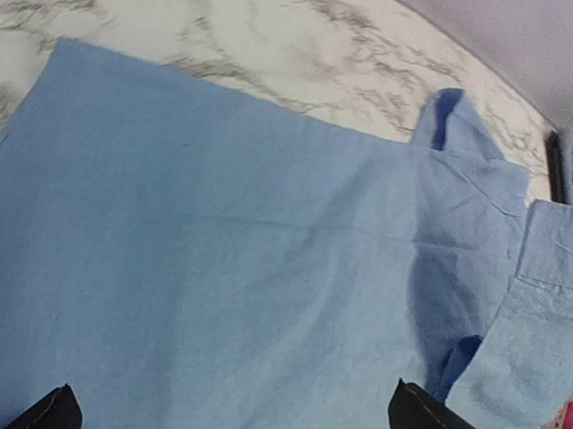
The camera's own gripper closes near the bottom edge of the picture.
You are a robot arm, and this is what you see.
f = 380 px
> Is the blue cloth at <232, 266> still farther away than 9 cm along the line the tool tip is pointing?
yes
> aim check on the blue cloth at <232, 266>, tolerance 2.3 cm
no
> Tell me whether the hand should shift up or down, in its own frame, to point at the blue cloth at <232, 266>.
down
